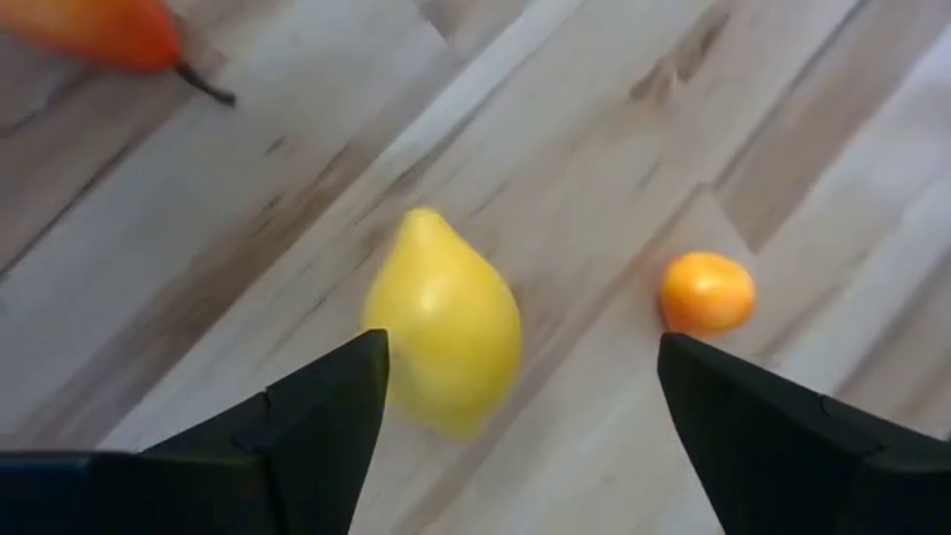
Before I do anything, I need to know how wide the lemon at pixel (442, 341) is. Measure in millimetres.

Looks like 46 mm.

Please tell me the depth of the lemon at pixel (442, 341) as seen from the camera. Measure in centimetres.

Somewhere near 12.0 cm.

